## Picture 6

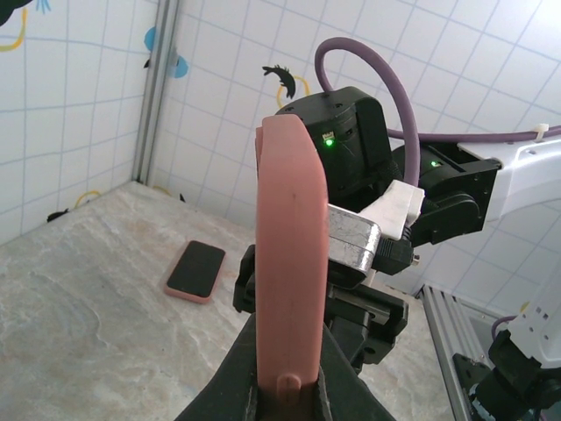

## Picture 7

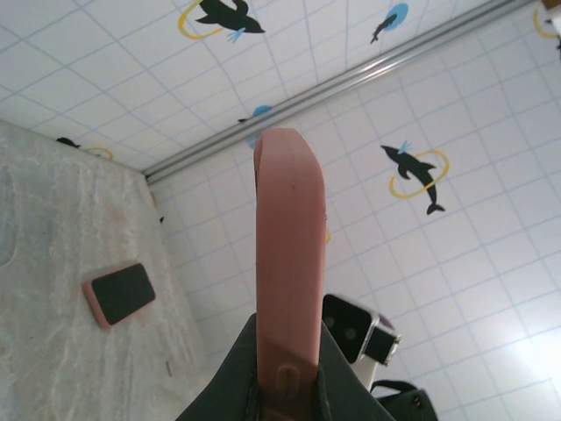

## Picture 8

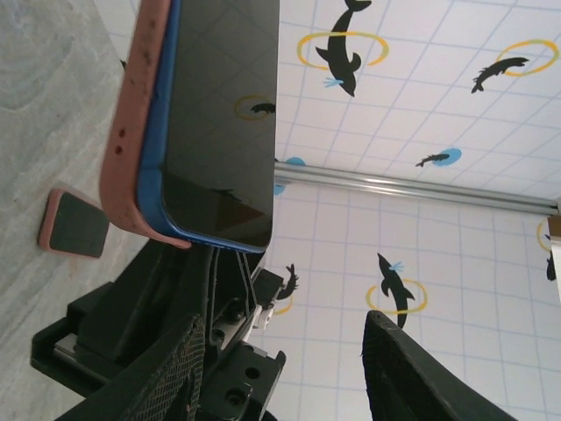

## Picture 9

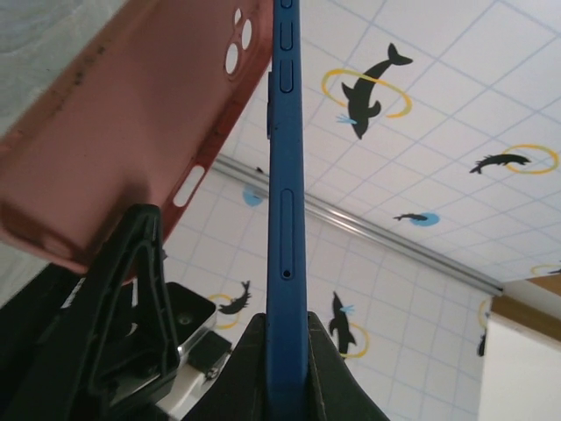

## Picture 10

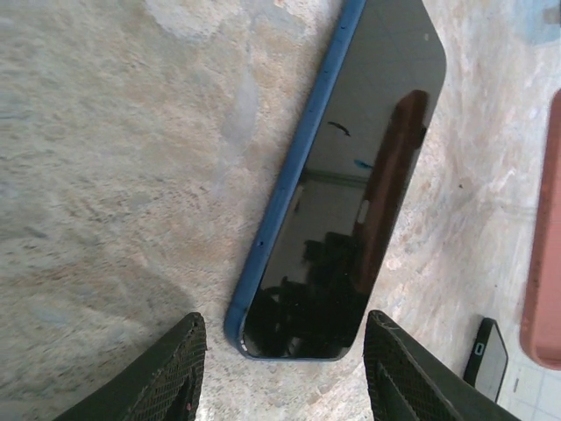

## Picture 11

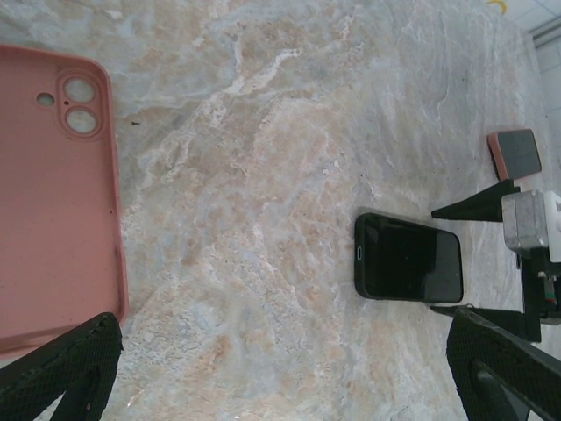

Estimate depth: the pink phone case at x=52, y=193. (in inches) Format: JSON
{"value_in": 6.9}
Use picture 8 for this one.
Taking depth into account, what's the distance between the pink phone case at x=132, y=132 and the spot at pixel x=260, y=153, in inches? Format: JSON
{"value_in": 2.2}
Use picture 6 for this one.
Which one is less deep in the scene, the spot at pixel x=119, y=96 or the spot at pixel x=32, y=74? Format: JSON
{"value": "spot at pixel x=32, y=74"}
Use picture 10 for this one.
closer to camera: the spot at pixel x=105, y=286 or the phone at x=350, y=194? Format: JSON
{"value": "spot at pixel x=105, y=286"}
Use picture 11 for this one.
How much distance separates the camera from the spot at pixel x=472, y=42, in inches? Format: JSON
{"value_in": 19.7}
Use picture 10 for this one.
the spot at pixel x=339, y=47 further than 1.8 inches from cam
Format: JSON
{"value": true}
